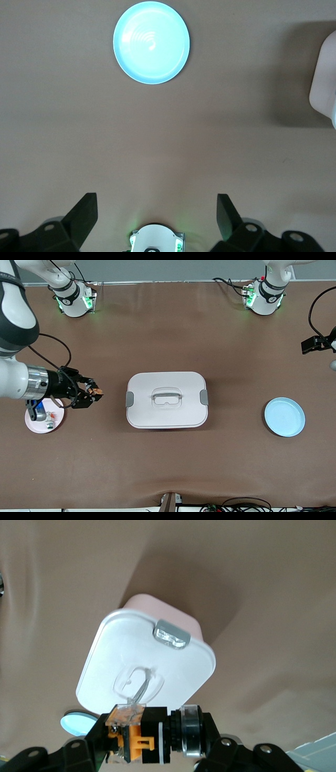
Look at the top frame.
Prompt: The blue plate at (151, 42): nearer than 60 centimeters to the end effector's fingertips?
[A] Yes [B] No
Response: [A] Yes

